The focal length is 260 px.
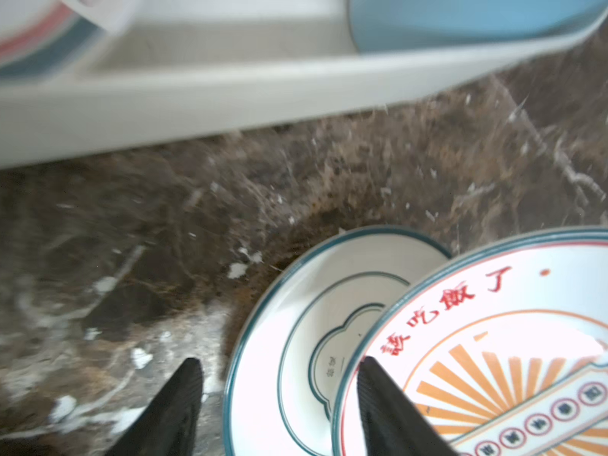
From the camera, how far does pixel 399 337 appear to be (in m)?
0.118

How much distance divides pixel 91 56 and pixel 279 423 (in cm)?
19.4

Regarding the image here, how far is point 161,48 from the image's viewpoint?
0.112 meters

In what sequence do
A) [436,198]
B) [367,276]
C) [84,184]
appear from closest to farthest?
1. [84,184]
2. [367,276]
3. [436,198]

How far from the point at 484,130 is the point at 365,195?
110 mm

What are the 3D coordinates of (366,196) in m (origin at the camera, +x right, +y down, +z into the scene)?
(0.039, -0.019, 0.167)

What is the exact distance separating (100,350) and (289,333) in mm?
96

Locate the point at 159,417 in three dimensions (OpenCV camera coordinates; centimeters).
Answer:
(-3.8, 4.6, 6.3)

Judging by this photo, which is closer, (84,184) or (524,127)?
(84,184)

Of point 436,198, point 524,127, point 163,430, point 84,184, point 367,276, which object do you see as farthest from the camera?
point 524,127

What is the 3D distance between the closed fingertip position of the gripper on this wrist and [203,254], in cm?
6.8

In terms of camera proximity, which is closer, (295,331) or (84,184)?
(84,184)

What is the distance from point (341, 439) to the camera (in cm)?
12.0

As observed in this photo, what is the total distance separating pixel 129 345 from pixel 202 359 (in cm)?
3.7

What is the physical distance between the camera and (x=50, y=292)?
105 mm

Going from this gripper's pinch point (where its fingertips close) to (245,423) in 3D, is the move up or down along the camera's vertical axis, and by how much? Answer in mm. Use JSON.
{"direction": "down", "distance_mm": 50}

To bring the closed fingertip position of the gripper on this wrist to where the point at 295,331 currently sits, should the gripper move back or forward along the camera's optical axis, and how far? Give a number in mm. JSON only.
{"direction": "forward", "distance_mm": 54}

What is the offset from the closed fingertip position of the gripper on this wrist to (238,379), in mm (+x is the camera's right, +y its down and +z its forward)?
(-24, 24, 39)

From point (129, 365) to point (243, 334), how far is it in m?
0.059

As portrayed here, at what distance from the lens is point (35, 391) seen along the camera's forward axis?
0.106 m

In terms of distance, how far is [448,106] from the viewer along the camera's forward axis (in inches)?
7.36

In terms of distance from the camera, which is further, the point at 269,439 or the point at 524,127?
the point at 524,127

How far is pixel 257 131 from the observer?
137 mm

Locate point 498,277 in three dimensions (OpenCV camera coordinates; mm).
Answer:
(81, 19, 117)

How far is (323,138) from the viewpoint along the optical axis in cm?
15.2

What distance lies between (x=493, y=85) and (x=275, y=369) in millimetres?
237

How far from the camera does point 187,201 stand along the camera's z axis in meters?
0.126
